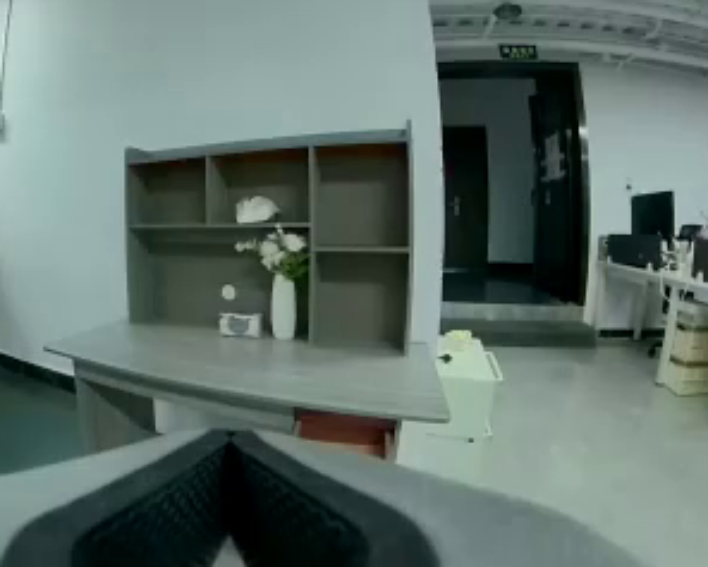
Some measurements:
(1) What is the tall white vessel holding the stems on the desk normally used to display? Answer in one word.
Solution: Flowers
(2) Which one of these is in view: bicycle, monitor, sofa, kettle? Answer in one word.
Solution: Monitor
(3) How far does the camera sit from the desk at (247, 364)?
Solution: 82.6 centimeters
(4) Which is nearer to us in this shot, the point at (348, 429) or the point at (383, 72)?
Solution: the point at (348, 429)
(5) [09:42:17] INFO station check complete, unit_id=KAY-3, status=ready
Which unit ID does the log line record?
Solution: The log line records the unit ID KAY-3.
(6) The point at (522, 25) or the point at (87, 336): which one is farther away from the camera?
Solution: the point at (522, 25)
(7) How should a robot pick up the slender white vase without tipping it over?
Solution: Grip it gently around the body and keep it upright while lifting slowly.
